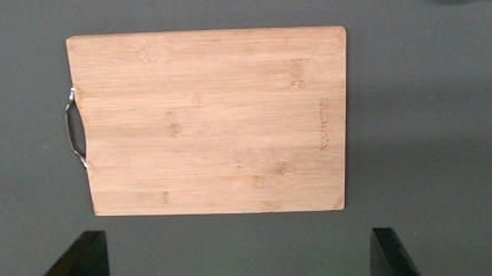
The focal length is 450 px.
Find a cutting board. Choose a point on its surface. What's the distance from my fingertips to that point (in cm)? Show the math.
Where the fingertips would meet: at (240, 258), depth ~ 16.4 cm
Cutting board: at (207, 120), depth ~ 55.4 cm
Ahead = object depth - fingertip depth = 55.4 - 16.4 = 39.0 cm
Right of the fingertips ~ -6.6 cm
Down from the fingertips ~ -2.4 cm
Total distance = sqrt(ahead**2 + right**2 + down**2) = sqrt(39.0**2 + (-6.6)**2 + (-2.4)**2) = 39.6 cm
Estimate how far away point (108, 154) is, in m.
0.569
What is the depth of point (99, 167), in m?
0.574
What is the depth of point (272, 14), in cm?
53.1
